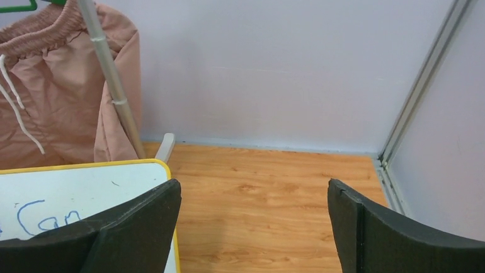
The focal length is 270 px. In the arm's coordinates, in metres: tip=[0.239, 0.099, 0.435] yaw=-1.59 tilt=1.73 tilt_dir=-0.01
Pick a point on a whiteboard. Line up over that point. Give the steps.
Whiteboard: at (50, 195)
Spot straight below the gripper: below the image
Offset right in the image: about -0.293 m
Offset up in the image: about 0.147 m
Image right, in the arm's axes = (cos(yaw), sin(yaw)) = (cos(-1.59), sin(-1.59)) = (-0.019, -1.000)
Image up, in the arm's axes = (-sin(yaw), cos(yaw)) = (1.000, -0.019)
Move = offset right * image right + offset up * image up = -0.293 * (-0.019, -1.000) + 0.147 * (1.000, -0.019) = (0.153, 0.290) m
Goal = tip + move = (0.239, 0.099) + (0.153, 0.290) = (0.392, 0.389) m
Length of the move = sqrt(0.153^2 + 0.290^2) = 0.328 m
Lined up already (within 0.02 m)? 0.328 >= 0.02, so no
